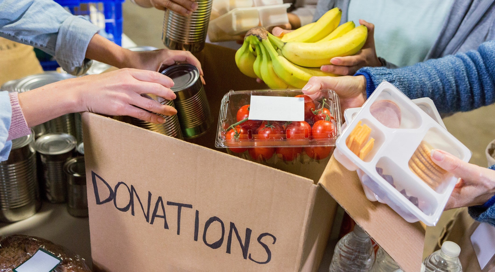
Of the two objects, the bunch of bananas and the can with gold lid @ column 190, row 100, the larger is the bunch of bananas.
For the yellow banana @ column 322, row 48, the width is 3.8 cm.
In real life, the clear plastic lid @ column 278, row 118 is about 17.6 cm long.
